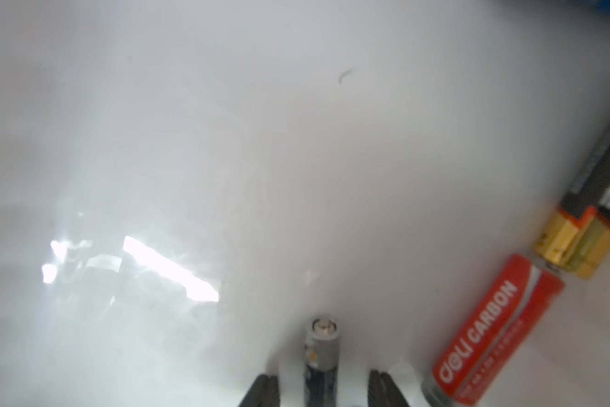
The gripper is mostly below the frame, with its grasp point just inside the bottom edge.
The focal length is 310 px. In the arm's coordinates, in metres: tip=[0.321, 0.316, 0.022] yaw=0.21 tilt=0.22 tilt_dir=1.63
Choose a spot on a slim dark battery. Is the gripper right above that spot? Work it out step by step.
Slim dark battery: pixel (319, 393)
Spot straight below the gripper: (326, 390)
Error right in the picture ~ -0.001 m
Error up in the picture ~ 0.003 m
Picture right, in the arm's axes = (cos(yaw), sin(yaw)) = (cos(0.21), sin(0.21)) = (0.978, 0.208)
Picture up, in the arm's axes = (-sin(yaw), cos(yaw)) = (-0.208, 0.978)
Move = error right * picture right + error up * picture up = -0.001 * (0.978, 0.208) + 0.003 * (-0.208, 0.978) = (-0.002, 0.003) m
New position = tip + move = (0.321, 0.316) + (-0.002, 0.003) = (0.319, 0.319) m
Length of the move = sqrt((-0.002)**2 + 0.003**2) = 0.004 m
Lined up (within 0.02 m)? 0.004 < 0.02, so yes
